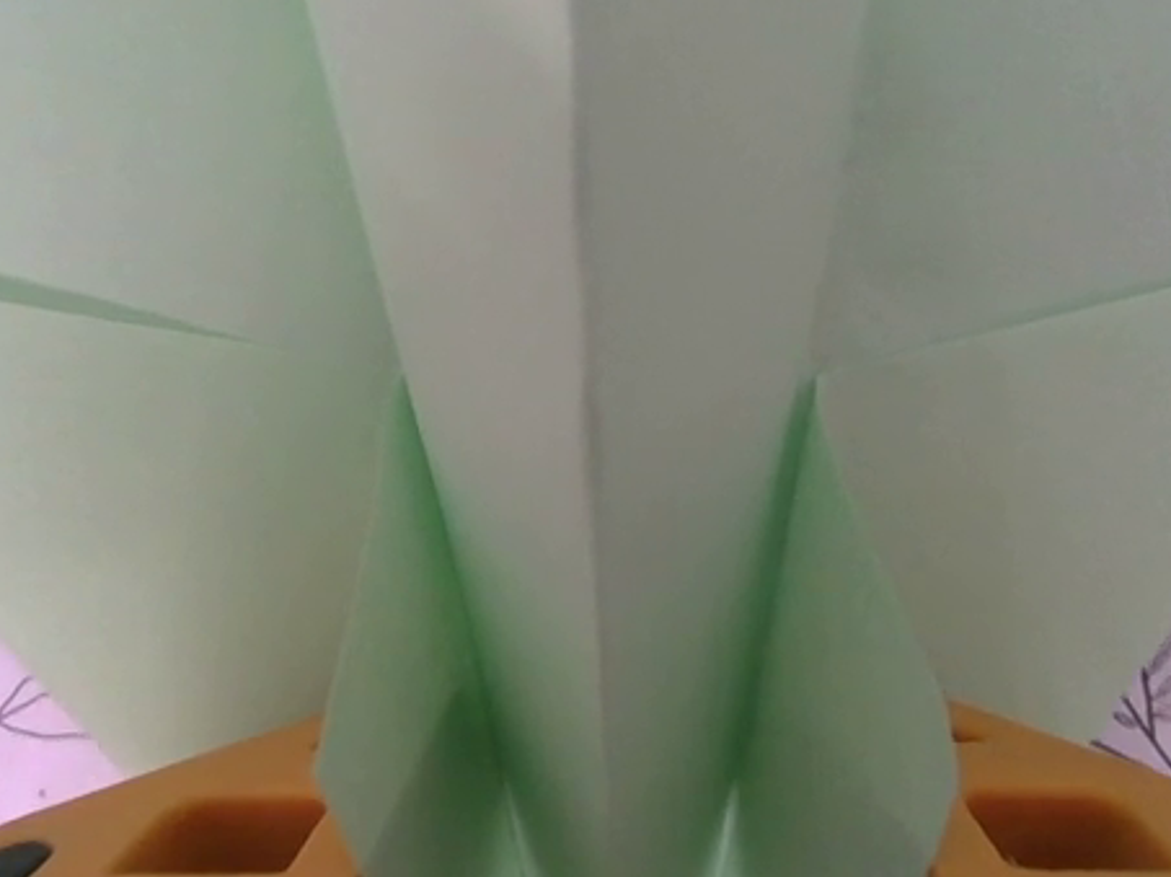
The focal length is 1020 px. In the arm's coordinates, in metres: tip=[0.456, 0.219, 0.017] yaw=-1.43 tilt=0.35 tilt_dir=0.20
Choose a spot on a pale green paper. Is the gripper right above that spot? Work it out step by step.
Pale green paper: pixel (833, 720)
Going straight down, the gripper lands at: (644, 734)
Gap right in the image: about 0.015 m
Gap up in the image: about 0.008 m
Image right, in the arm's axes = (cos(yaw), sin(yaw)) = (cos(-1.43), sin(-1.43)) = (0.140, -0.990)
Image up, in the arm's axes = (-sin(yaw), cos(yaw)) = (0.990, 0.140)
Move = gap right * image right + gap up * image up = 0.015 * (0.140, -0.990) + 0.008 * (0.990, 0.140) = (0.010, -0.014) m
Target = tip + move = (0.456, 0.219) + (0.010, -0.014) = (0.466, 0.205) m
Length of the move = sqrt(0.010^2 + (-0.014)^2) = 0.017 m
Lined up (within 0.02 m)? 0.017 < 0.02, so yes
